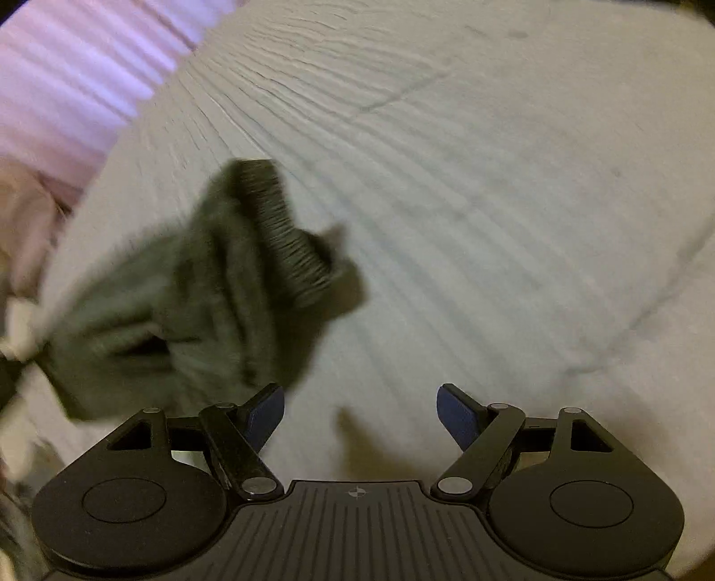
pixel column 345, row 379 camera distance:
21 centimeters
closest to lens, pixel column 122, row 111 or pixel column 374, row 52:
pixel column 374, row 52
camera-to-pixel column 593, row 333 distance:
14 centimeters
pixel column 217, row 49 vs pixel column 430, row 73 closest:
pixel column 430, row 73
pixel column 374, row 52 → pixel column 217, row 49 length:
63 centimeters
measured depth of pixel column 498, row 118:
21 centimeters
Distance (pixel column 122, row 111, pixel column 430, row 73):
161 centimeters
